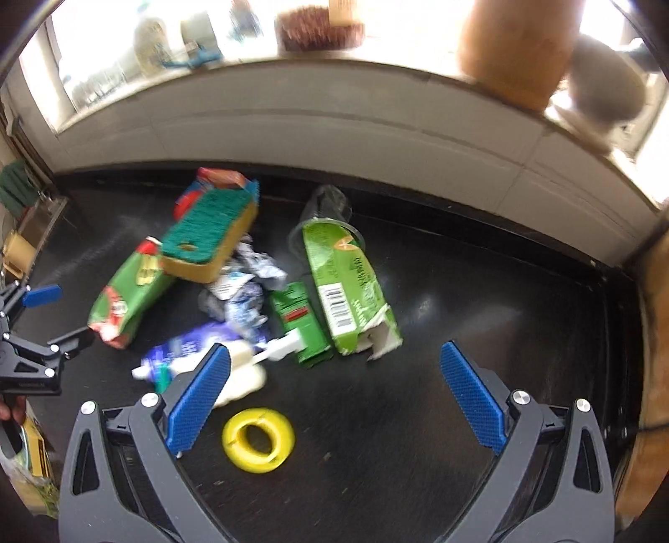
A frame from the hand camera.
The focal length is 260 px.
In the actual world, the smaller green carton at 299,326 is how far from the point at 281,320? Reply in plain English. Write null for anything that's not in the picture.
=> That's roughly 2.1 cm.
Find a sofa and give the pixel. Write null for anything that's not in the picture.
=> null
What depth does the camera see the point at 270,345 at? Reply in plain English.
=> Its depth is about 19.1 cm.
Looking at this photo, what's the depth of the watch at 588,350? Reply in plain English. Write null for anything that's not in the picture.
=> null
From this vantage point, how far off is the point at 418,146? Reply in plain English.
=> Its depth is about 19.9 cm.
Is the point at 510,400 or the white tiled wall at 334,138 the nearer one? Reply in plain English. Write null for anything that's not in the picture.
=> The point at 510,400 is nearer the lens.
